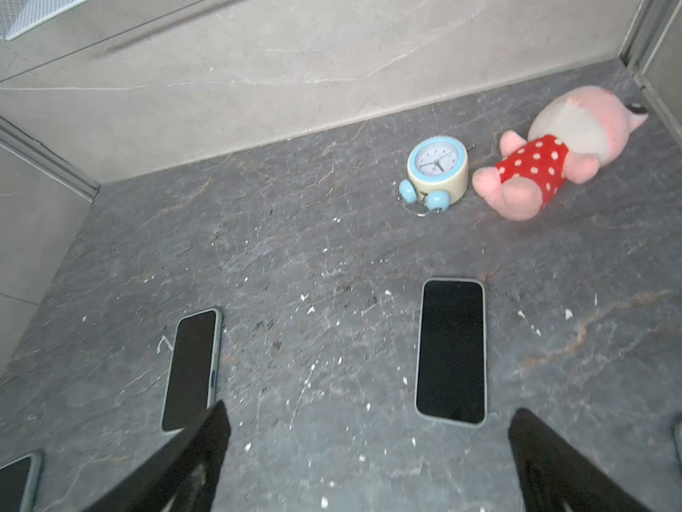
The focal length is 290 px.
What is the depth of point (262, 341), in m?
0.402
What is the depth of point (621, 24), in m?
0.447
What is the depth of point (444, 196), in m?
0.381
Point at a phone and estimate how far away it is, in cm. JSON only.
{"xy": [451, 377], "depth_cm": 31.6}
